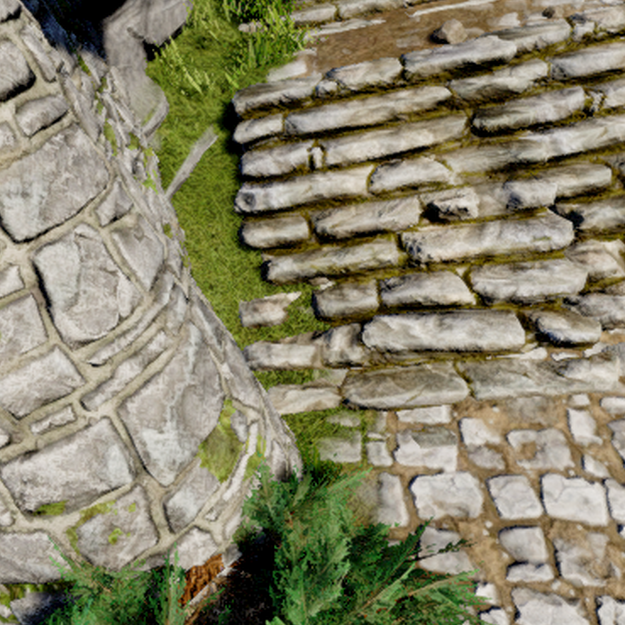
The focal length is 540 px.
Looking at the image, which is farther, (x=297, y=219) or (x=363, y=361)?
(x=297, y=219)

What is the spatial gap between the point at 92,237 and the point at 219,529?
165cm

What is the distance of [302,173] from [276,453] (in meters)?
2.68

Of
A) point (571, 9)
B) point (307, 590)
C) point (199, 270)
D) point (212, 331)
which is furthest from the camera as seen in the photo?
point (571, 9)

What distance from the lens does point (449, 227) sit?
464 centimetres

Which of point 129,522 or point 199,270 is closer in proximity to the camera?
point 129,522

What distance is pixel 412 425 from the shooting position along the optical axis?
4.11 metres

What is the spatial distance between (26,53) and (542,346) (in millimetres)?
3848

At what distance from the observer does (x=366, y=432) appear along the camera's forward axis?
4103mm

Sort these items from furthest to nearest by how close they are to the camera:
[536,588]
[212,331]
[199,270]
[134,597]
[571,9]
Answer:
1. [571,9]
2. [199,270]
3. [536,588]
4. [212,331]
5. [134,597]

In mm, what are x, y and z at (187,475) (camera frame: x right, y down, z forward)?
(-642, 802, 2739)

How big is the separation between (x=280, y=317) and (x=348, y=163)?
157cm

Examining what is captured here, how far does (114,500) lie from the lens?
2.53 metres

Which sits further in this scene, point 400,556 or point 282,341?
point 282,341

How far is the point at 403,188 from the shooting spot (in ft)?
15.6

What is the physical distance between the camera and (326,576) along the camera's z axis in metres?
2.46

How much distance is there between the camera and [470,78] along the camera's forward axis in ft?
16.4

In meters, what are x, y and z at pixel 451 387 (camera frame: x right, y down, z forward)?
(0.96, 0.51, 4.12)

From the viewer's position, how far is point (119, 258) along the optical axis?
248cm

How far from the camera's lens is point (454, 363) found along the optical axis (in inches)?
168

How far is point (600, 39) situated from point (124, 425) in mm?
5270

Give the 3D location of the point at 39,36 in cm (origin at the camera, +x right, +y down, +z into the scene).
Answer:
(-132, -134, 236)

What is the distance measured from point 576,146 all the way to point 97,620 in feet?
15.5
